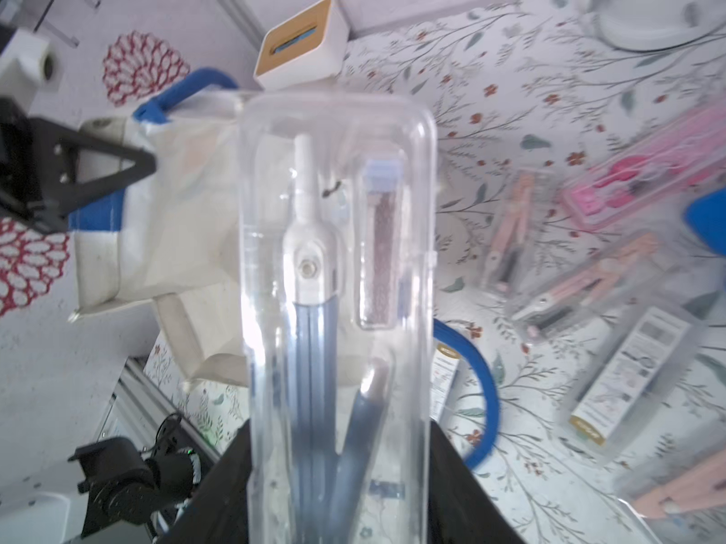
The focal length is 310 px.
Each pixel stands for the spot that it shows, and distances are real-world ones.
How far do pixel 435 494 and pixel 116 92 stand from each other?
2.403 feet

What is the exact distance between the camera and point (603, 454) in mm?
254

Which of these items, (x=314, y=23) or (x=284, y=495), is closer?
(x=284, y=495)

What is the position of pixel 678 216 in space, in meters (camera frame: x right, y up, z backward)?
(0.275, 0.045, -0.286)

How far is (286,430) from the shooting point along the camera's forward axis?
0.067m

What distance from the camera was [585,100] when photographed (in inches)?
13.91

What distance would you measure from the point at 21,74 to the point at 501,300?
1.533 ft

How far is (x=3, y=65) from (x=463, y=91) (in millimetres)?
478

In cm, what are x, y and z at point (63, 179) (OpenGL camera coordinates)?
(-22.6, 6.5, -21.3)

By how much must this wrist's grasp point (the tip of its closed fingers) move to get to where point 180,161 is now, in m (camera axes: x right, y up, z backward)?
(-0.153, 0.140, -0.159)

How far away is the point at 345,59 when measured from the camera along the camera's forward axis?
586 mm

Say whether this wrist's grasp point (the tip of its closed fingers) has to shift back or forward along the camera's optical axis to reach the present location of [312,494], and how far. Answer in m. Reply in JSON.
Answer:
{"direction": "back", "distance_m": 0.027}

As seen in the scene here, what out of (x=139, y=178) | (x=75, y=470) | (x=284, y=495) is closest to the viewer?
(x=284, y=495)

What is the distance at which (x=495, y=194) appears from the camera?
0.369 m

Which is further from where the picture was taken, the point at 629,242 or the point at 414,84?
the point at 414,84

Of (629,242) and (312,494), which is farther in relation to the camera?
(629,242)

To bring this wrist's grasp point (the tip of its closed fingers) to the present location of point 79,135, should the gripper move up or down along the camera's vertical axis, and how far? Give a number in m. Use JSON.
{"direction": "up", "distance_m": 0.151}

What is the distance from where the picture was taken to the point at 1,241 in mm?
445

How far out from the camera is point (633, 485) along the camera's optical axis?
0.250 metres

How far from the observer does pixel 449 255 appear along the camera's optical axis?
0.373 metres

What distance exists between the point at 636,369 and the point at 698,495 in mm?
79

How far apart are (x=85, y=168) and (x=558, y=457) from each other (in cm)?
45.7

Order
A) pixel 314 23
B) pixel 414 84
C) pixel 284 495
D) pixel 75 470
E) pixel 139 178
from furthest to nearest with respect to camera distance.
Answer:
pixel 314 23 > pixel 414 84 > pixel 75 470 > pixel 139 178 > pixel 284 495

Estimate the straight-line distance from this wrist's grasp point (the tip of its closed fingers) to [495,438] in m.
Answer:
0.259

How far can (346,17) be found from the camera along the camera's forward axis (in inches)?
23.41

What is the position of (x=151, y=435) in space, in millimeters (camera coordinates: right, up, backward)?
(-387, -279, -533)

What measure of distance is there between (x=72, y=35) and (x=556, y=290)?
76.3cm
